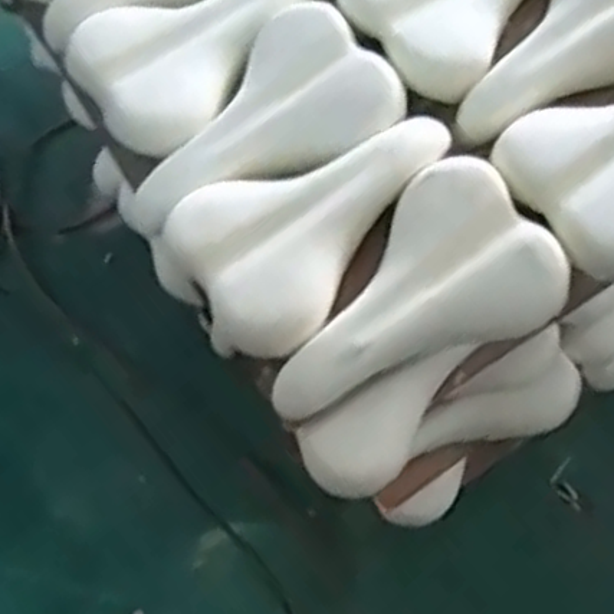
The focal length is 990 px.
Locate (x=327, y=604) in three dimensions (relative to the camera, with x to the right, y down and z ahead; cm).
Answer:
(2.9, 40.4, 138.7)

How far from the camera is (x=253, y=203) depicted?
2.769ft

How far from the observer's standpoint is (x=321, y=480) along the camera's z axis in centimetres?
86.2

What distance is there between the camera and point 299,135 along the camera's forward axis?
0.859m

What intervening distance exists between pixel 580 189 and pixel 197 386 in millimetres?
816

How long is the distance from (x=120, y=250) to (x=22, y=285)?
0.163 m

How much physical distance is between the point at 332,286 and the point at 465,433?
0.279 metres

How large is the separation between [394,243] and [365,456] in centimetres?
18.5

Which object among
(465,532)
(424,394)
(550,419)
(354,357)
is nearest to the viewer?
(354,357)

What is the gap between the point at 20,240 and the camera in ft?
5.363

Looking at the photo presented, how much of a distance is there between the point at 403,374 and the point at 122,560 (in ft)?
2.401

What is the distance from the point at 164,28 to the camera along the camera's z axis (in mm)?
913

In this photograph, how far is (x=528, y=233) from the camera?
2.669 ft

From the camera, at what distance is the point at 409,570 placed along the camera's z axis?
139.3 cm

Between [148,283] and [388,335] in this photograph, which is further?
[148,283]

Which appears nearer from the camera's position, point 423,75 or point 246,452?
point 423,75

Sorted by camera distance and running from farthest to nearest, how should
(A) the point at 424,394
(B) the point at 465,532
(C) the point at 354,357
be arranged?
(B) the point at 465,532
(A) the point at 424,394
(C) the point at 354,357

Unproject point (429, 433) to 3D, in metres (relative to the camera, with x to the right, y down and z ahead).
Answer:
(0.123, 0.127, 1.004)

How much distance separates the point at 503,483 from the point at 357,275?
0.671m

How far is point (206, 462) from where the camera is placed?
147.6 centimetres

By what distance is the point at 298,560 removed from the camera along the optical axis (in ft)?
4.616

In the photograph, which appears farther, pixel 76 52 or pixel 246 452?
pixel 246 452

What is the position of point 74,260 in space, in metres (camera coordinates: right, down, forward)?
(-0.367, -0.074, 1.593)
